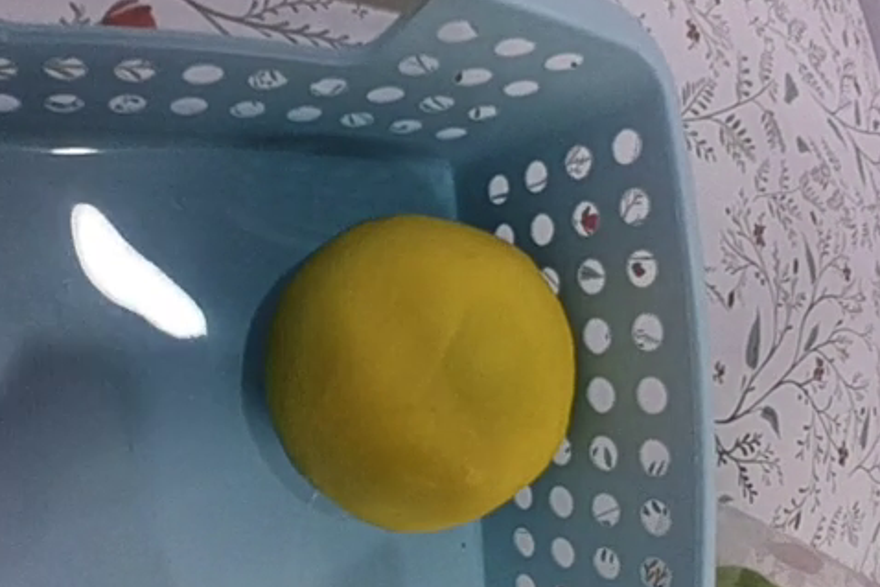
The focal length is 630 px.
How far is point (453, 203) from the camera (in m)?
0.195
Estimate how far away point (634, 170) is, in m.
0.140
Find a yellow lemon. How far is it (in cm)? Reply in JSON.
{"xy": [420, 346], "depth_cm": 12.1}
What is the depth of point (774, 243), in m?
0.312
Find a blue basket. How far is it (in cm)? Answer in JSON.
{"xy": [65, 466], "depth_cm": 13.2}
